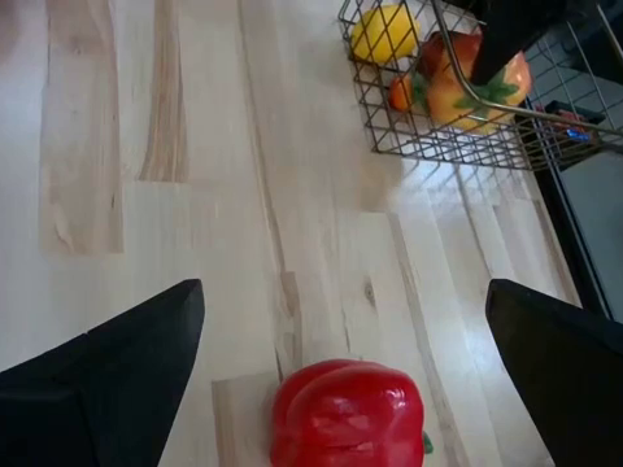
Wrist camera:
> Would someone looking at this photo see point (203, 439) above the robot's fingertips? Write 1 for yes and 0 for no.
0
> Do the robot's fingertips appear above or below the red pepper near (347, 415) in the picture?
above
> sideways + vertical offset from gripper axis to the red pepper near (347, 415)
right 0.005 m, then down 0.105 m
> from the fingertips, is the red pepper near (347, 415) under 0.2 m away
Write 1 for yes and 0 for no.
1
